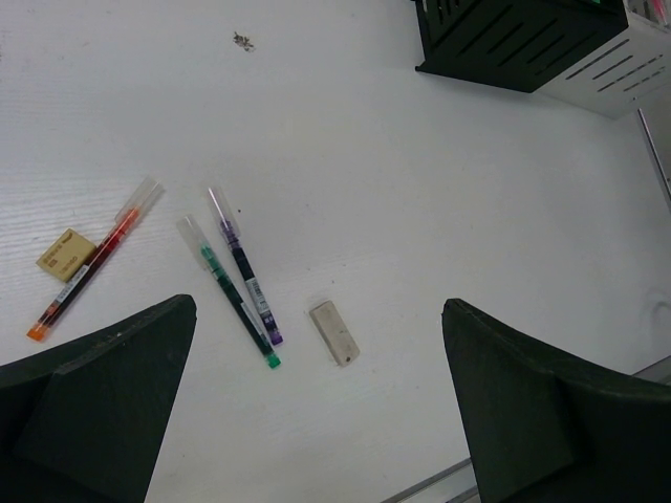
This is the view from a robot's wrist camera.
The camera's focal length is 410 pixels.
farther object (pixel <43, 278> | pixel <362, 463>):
pixel <362, 463>
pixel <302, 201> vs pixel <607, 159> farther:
pixel <607, 159>
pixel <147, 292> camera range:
30.9 cm
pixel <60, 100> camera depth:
31.3 cm
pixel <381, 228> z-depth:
40.4 cm
